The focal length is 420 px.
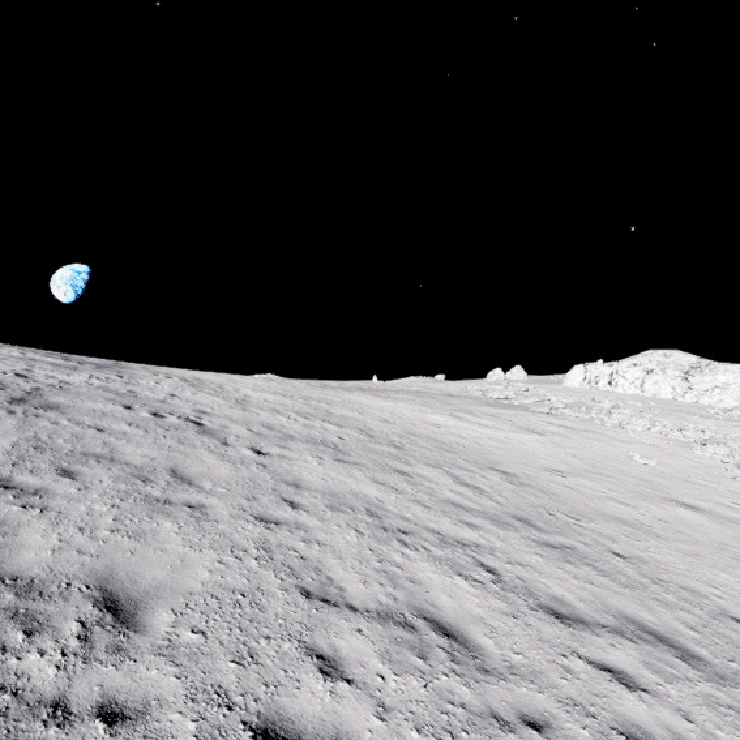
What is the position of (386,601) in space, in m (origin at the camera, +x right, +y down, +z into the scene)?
(0.25, 3.39, 6.07)

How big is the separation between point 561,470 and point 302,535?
12679 mm

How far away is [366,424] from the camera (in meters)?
19.0

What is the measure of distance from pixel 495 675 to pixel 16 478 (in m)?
7.80

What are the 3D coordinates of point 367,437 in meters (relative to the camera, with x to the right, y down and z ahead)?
(-0.10, 2.73, 16.45)

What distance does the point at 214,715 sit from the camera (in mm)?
3647

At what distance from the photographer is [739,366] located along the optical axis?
110 ft

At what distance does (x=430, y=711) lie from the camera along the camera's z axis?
169 inches

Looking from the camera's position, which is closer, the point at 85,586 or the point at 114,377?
the point at 85,586

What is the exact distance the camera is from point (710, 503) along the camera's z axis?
1519 cm

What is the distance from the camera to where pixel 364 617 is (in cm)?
556

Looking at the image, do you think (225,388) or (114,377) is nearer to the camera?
(114,377)

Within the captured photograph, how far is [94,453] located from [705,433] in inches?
1141

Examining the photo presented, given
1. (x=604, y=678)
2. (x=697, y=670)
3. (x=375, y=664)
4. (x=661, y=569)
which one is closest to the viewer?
(x=375, y=664)

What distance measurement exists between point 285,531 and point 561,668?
461 cm

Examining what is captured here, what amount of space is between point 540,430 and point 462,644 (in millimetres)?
19604

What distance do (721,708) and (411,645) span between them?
4329mm

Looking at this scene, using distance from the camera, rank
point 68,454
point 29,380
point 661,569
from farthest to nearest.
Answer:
point 29,380, point 661,569, point 68,454

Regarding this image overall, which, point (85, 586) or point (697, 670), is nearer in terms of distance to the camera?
point (85, 586)

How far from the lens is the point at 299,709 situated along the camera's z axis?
3.93 meters

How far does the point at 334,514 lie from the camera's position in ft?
28.2

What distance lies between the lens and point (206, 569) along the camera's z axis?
18.8 ft

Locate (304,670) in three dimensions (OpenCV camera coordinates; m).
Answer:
(-0.69, 3.19, 4.41)
